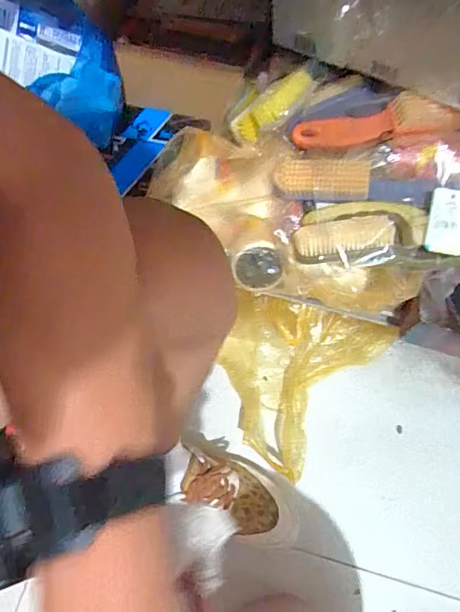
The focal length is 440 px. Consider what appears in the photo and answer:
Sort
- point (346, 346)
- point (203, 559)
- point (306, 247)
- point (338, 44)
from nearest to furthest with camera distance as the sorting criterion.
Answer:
point (203, 559) → point (306, 247) → point (338, 44) → point (346, 346)

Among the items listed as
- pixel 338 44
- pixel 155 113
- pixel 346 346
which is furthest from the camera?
pixel 346 346

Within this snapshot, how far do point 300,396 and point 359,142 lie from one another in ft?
1.24

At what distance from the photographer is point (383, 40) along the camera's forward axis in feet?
1.72

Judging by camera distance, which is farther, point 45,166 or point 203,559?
point 203,559

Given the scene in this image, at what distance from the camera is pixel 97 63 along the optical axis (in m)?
0.56

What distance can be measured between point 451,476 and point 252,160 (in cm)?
55.4

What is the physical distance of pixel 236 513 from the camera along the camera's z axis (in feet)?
1.92

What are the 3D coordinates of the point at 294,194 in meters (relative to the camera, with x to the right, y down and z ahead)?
(0.073, -0.125, 0.497)

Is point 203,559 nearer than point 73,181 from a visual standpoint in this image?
No

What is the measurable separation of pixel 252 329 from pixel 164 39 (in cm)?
43.1

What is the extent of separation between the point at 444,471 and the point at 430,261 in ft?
1.22

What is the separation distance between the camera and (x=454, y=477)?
66.9 centimetres

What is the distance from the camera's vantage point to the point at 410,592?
61.6 centimetres

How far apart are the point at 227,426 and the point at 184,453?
111 millimetres

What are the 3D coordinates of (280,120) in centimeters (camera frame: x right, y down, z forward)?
(5.4, -19.8, 47.6)

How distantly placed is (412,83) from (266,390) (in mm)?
469

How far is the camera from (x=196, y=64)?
1.830 ft

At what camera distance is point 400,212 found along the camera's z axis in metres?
0.48

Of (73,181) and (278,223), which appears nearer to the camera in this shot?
(73,181)

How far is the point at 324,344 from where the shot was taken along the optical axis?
67.8cm

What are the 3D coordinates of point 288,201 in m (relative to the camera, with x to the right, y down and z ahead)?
(0.068, -0.121, 0.513)

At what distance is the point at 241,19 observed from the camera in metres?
0.51
